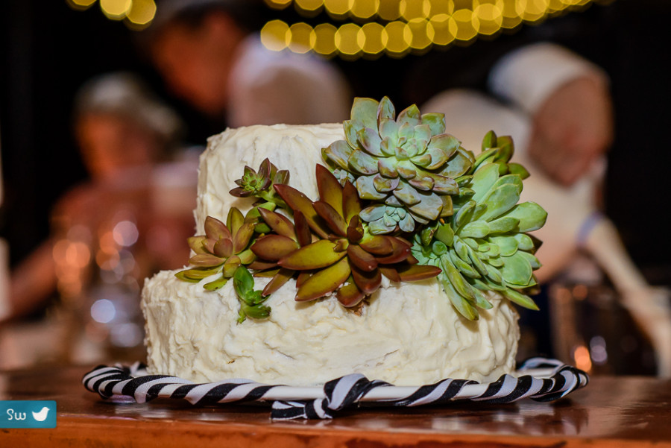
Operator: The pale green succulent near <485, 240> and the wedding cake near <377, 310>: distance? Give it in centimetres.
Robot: approx 7.2 centimetres
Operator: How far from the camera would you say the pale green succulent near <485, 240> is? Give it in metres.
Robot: About 0.587 metres.
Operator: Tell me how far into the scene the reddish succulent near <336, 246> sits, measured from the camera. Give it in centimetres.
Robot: 56.0 centimetres or so.
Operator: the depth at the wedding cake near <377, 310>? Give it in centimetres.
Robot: It's about 58.2 centimetres away.
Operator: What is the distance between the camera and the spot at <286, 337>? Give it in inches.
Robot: 22.6 inches.
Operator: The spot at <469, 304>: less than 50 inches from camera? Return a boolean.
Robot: True
